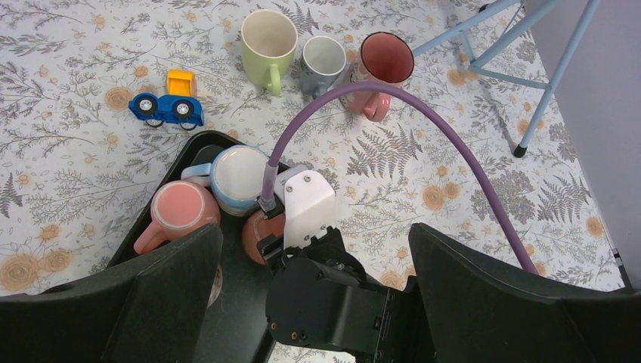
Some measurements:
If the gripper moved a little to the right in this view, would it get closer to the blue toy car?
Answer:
no
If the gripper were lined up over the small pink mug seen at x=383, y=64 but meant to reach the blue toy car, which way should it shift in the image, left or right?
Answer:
left
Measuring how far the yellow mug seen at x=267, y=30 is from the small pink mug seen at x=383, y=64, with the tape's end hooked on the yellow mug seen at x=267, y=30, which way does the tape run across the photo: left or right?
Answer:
right
